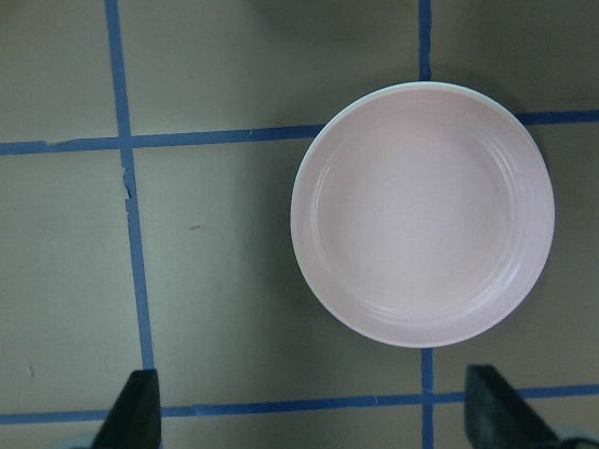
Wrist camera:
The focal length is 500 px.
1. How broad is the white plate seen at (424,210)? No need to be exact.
About 20 centimetres.
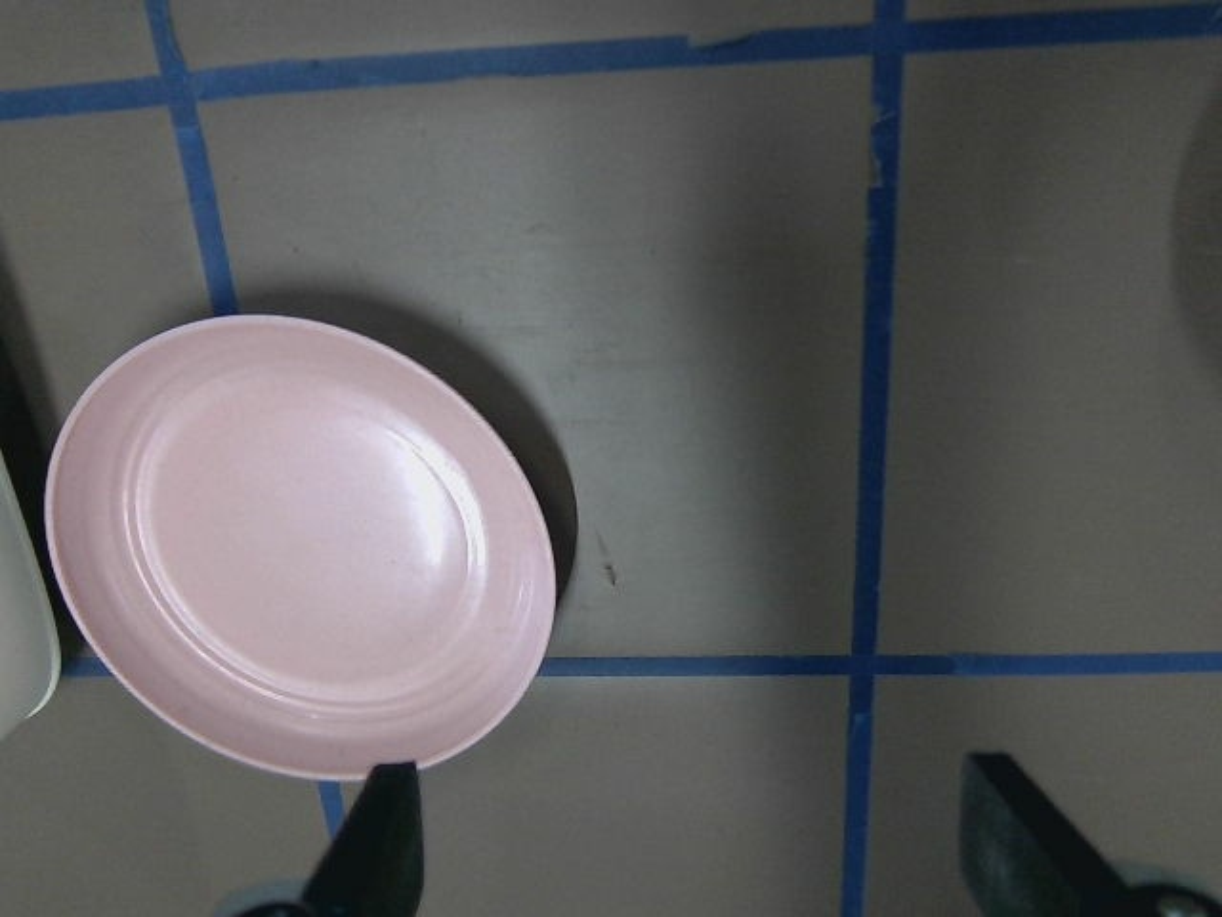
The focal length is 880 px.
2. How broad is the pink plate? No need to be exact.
About 20 centimetres.
